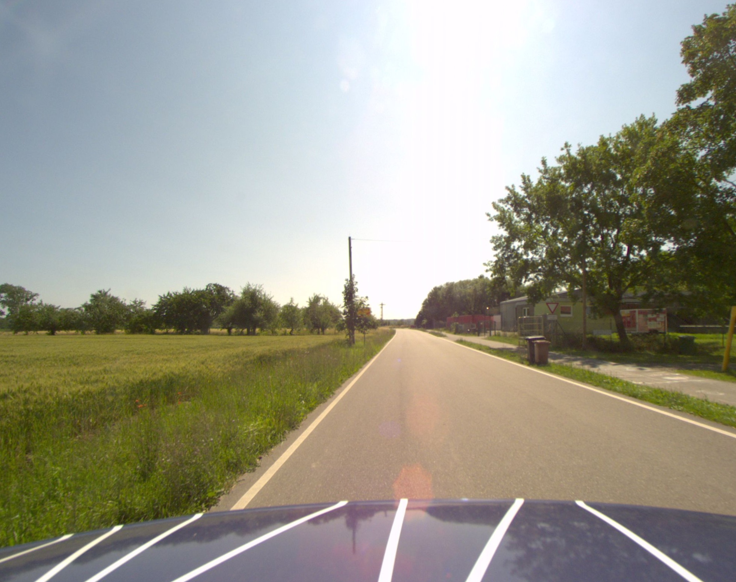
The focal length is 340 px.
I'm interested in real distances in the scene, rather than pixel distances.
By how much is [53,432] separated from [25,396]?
131 cm

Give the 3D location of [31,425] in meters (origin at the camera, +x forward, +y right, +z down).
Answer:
(4.60, -4.15, 1.70)

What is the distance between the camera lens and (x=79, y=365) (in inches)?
521

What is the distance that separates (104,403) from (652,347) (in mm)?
24547

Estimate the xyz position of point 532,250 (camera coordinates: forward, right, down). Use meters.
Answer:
(25.36, 12.71, -3.05)

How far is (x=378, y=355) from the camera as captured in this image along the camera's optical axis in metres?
19.1

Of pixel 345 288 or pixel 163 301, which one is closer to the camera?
pixel 345 288

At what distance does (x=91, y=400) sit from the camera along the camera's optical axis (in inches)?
217

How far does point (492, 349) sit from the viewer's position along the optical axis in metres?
19.8

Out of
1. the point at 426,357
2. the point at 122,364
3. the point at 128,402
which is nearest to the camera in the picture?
the point at 128,402

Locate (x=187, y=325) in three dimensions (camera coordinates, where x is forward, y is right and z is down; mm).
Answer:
(55888, -27331, 5568)

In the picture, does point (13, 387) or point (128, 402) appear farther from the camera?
point (13, 387)

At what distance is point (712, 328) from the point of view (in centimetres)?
2731

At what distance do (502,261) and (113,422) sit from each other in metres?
22.4

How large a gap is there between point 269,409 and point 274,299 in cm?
5527

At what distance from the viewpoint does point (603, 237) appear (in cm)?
2060

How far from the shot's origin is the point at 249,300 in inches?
2130

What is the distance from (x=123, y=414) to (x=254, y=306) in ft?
169

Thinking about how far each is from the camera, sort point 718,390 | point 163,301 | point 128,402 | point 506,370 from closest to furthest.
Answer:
point 128,402
point 718,390
point 506,370
point 163,301

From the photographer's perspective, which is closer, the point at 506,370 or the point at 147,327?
the point at 506,370

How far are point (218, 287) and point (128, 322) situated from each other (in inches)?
761

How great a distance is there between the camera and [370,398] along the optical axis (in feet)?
25.6

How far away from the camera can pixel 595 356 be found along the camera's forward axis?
1565 centimetres
